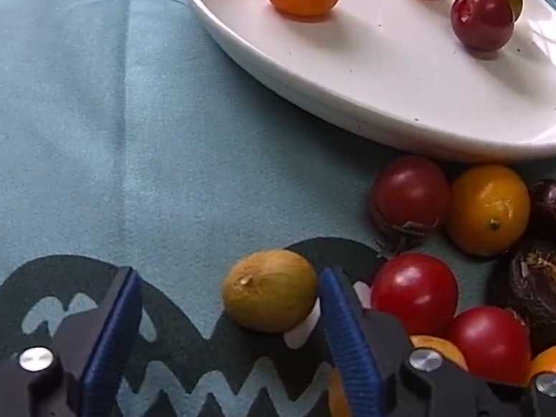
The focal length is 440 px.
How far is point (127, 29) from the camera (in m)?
0.221
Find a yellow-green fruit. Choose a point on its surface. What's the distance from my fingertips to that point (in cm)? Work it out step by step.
Where the fingertips would meet: pixel (228, 277), depth ≈ 13.1 cm
Yellow-green fruit: pixel (271, 289), depth ≈ 12.0 cm
Forward = object depth - fingertip depth = 12.0 - 13.1 = -1.1 cm
Right of the fingertips ≈ 1.2 cm
Down from the fingertips ≈ 0.1 cm
Distance = √(forward² + right² + down²) = √((-1.1)² + 1.2² + 0.1²) = 1.6 cm
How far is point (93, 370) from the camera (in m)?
0.076
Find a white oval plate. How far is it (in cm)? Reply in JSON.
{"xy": [387, 70], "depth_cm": 20.9}
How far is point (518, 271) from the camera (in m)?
0.124
